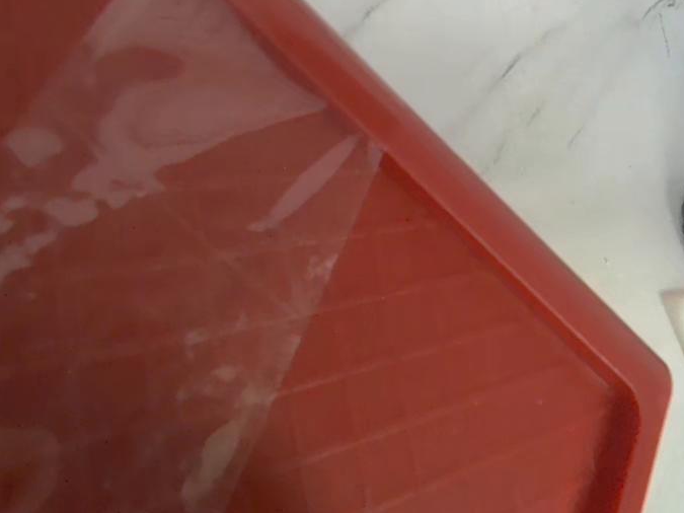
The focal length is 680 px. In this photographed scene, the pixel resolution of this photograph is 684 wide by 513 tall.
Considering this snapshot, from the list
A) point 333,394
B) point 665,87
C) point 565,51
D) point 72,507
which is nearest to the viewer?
point 72,507

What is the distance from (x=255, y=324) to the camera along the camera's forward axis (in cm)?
9.7

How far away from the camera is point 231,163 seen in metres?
0.10

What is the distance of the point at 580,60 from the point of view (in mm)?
506

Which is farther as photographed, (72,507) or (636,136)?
(636,136)

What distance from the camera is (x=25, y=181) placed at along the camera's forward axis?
84mm

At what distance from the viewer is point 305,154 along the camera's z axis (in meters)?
0.10

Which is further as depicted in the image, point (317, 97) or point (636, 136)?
point (636, 136)

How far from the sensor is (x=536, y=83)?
0.48 meters

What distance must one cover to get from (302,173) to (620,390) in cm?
7.8

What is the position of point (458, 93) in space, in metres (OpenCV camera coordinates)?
(0.075, -0.099, 0.435)

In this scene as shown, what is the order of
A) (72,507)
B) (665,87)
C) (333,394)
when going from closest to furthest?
(72,507)
(333,394)
(665,87)

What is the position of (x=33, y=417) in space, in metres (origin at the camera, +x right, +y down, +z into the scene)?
(-0.036, 0.017, 0.081)

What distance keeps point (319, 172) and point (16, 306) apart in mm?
46

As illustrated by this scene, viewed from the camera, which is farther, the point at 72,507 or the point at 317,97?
the point at 317,97

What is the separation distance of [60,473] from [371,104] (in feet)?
0.22

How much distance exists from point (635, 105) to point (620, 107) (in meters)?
0.02

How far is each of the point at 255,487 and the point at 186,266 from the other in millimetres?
29

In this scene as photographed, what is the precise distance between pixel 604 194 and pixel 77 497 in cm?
47.5

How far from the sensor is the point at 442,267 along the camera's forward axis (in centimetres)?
11.6

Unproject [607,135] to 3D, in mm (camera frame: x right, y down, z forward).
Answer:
(202, -87, 510)

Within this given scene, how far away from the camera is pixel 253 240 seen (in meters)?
0.10

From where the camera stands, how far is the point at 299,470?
0.10 m
